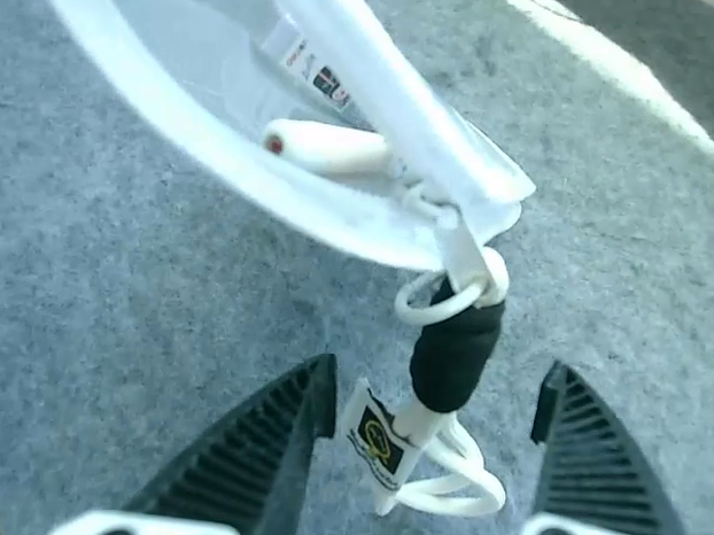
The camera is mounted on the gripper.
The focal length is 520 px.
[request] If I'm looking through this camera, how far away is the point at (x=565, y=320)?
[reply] 23.4 centimetres
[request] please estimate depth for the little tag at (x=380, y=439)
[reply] 14.5 centimetres
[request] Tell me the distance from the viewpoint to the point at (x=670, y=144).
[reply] 29.0 centimetres
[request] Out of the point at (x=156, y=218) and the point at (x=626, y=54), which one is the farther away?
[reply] The point at (x=626, y=54)
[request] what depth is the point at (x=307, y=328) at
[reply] 22.8 centimetres
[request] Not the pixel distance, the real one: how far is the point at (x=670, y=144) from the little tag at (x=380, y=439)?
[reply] 25.4 centimetres
